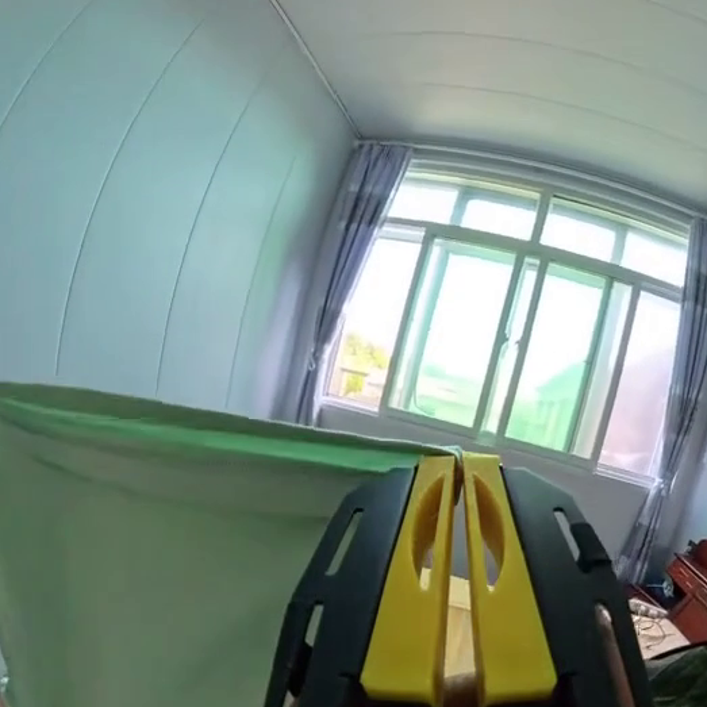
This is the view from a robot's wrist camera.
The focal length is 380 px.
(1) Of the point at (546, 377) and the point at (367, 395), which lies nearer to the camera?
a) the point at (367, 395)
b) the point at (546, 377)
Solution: b) the point at (546, 377)
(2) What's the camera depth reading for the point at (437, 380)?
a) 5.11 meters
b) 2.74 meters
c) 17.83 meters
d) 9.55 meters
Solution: b) 2.74 meters
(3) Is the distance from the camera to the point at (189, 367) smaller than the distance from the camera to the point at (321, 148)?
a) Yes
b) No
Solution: a) Yes
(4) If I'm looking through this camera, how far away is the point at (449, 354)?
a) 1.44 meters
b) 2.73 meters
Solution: b) 2.73 meters
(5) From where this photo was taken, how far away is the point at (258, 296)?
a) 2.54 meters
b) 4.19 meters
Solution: a) 2.54 meters
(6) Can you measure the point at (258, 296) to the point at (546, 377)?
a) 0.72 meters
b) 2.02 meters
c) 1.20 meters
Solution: b) 2.02 meters
